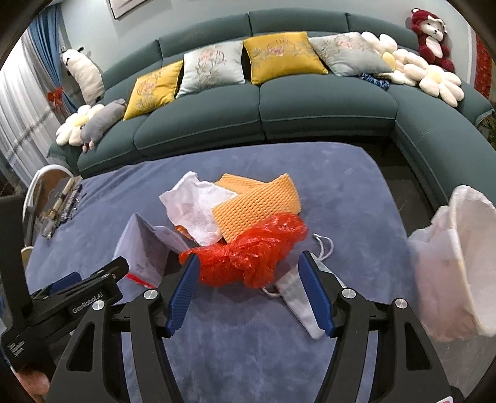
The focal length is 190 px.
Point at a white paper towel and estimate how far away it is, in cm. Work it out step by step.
Position in the image: (190, 202)
Endpoints: (185, 227), (208, 182)
Size in pixels = sqrt((208 - 185)**2 + (227 - 182)**2) = 51 px
True size ~ 8.6 cm
Depth = focal length * true size / size in pixels = 190 * 8.6 / 51 = 32.0 cm
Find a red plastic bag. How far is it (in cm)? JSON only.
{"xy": [250, 258], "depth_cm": 19.4}
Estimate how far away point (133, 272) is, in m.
0.20
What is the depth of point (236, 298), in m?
0.24
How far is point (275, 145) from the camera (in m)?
0.43
